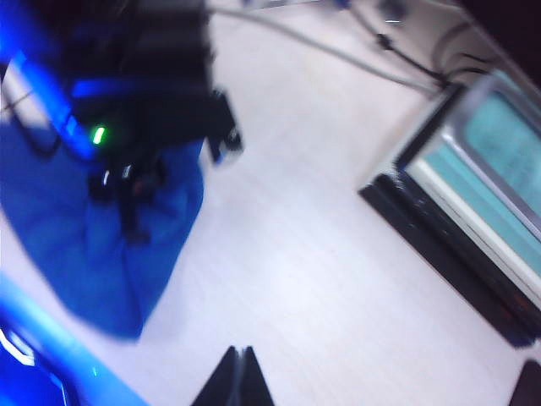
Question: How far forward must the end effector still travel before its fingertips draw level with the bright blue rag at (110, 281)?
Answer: approx. 196 millimetres

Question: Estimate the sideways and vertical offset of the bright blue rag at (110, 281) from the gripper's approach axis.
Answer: left: 145 millimetres, then down: 163 millimetres

